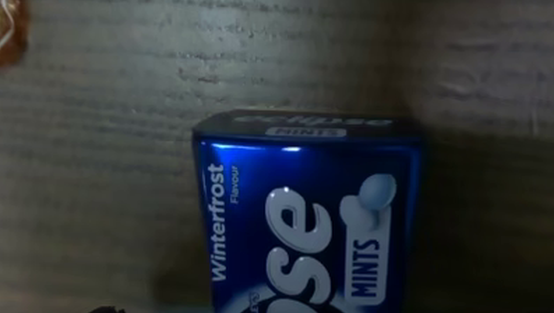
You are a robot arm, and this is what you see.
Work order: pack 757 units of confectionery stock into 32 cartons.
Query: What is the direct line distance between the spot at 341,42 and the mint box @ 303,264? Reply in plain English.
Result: Around 0.041 metres, point to point.
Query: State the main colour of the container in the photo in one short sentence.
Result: The container is mainly blue.
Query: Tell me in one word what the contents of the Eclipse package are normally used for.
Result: Freshening
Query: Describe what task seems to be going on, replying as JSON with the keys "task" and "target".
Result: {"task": "approaching or picking up an item on a surface", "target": "box of mints"}
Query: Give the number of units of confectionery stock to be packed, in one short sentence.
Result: The work order calls for 757 units to be packed.
